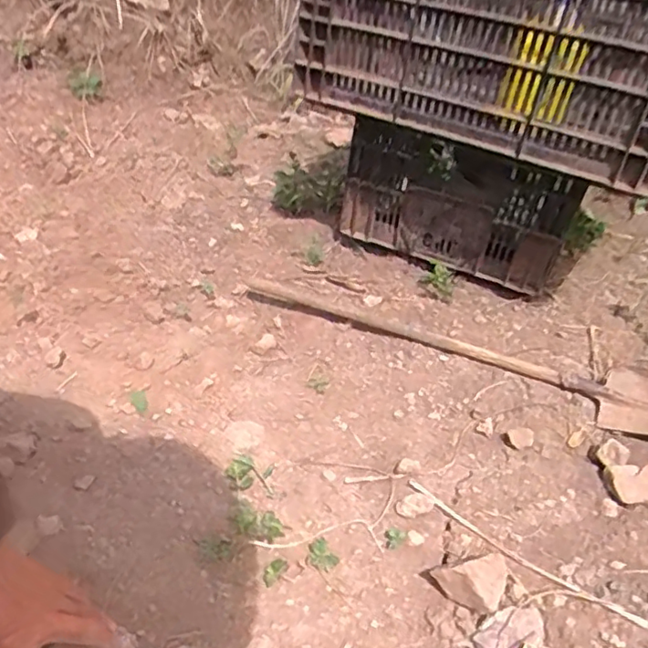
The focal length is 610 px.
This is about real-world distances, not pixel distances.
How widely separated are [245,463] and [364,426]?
7.42 inches

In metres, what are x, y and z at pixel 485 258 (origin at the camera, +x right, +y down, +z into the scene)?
(0.291, -0.114, 1.141)

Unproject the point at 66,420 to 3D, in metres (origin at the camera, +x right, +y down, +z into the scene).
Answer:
(-0.343, 0.129, 0.786)

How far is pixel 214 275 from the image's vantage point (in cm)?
116.3

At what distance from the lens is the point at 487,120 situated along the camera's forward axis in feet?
3.196

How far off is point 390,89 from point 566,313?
50.1cm

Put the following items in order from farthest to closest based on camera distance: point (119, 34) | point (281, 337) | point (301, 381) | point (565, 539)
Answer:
point (119, 34) → point (281, 337) → point (301, 381) → point (565, 539)

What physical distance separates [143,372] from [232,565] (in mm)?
355

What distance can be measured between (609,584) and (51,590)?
0.581 m

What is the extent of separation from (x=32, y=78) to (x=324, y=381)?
1414 mm

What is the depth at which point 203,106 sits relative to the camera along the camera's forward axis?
1.848 meters

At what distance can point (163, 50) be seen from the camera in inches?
74.80

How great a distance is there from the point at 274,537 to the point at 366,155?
78.1cm

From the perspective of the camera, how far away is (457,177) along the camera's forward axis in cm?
117.7

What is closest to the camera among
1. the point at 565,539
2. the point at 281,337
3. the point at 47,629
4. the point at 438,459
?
the point at 47,629

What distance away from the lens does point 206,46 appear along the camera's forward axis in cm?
199.8

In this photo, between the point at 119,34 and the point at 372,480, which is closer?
the point at 372,480

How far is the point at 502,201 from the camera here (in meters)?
1.108

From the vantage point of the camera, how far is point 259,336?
1.069 meters

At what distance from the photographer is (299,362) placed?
1001 millimetres

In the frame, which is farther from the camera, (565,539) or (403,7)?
(403,7)

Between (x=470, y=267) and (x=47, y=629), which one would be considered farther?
(x=470, y=267)

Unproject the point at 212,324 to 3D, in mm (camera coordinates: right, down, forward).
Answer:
(-196, 3, 1058)
